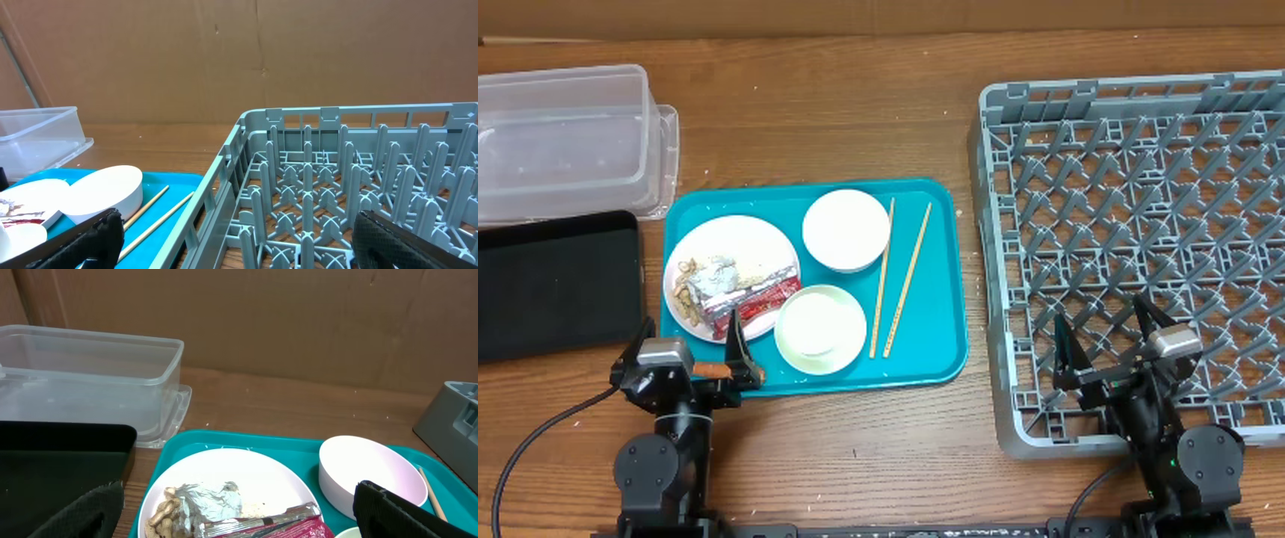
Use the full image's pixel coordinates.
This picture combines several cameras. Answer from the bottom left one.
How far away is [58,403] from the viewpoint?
1.073 feet

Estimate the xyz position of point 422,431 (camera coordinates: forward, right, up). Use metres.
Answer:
(0.445, 0.338, -0.051)

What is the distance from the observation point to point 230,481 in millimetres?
299

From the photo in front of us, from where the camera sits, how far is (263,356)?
1.969ft

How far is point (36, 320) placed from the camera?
594 millimetres

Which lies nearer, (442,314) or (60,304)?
(442,314)

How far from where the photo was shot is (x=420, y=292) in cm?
51.2

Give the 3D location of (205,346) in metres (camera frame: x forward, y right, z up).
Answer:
(0.599, -0.084, 0.141)

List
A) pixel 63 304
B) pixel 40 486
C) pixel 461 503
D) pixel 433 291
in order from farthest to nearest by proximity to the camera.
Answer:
1. pixel 63 304
2. pixel 433 291
3. pixel 461 503
4. pixel 40 486

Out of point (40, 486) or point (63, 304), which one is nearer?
point (40, 486)

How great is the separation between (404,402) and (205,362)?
0.492 m

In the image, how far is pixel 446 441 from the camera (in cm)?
39.6

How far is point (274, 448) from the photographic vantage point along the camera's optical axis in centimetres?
37.2

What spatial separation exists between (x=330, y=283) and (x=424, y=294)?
0.661 ft

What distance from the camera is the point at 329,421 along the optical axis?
0.466 meters

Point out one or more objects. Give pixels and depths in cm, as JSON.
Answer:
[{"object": "plate", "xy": [225, 466], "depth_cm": 32.1}]

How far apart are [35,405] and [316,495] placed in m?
0.398

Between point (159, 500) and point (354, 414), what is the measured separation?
410 mm
